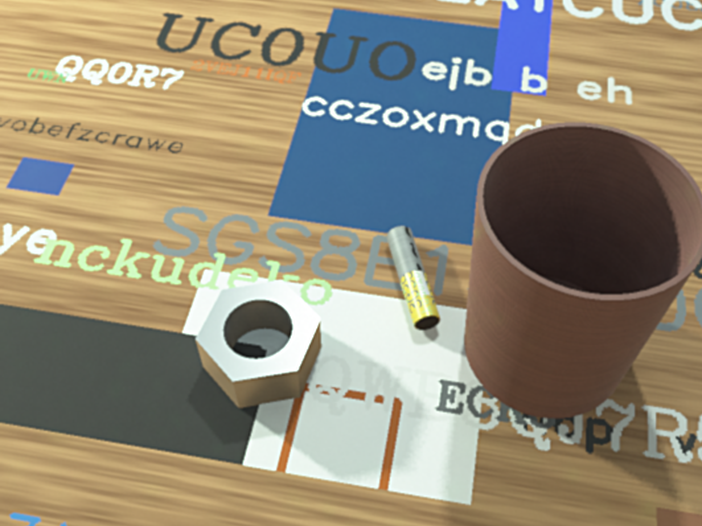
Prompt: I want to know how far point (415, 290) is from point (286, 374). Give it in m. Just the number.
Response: 0.063

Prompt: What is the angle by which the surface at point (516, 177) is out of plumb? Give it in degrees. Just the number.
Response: 3

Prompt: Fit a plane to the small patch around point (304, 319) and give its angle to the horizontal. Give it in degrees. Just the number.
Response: 0

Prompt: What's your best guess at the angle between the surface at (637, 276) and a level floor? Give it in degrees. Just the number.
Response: 87

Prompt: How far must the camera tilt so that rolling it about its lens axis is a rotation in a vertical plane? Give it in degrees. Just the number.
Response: 54

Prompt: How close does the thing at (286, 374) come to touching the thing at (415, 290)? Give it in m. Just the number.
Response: 0.035

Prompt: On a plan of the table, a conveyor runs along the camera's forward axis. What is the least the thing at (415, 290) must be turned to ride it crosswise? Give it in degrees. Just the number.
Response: 78

